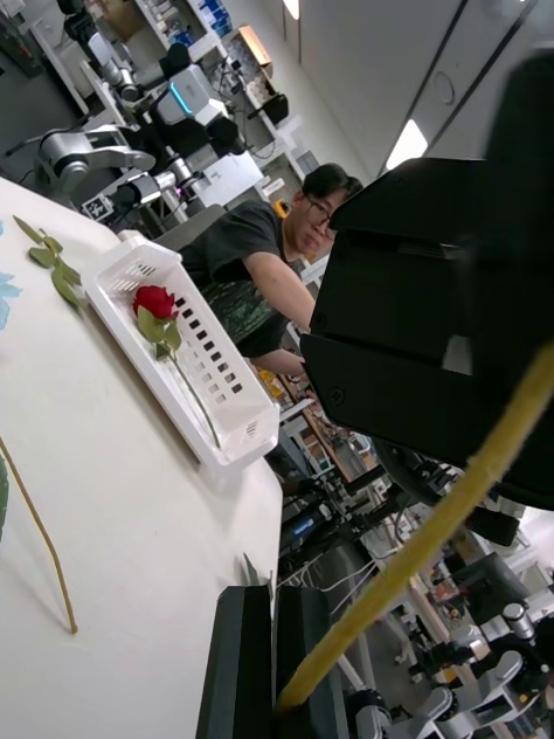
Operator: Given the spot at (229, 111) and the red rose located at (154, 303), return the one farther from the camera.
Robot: the spot at (229, 111)
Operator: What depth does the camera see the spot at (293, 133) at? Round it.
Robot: 5.7 meters
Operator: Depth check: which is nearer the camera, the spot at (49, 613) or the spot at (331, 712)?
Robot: the spot at (331, 712)
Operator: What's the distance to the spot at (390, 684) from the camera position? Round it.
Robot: 3.4 meters
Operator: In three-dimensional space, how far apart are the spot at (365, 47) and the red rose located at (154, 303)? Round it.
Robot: 4.5 meters
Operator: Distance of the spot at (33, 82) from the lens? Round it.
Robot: 4.5 meters
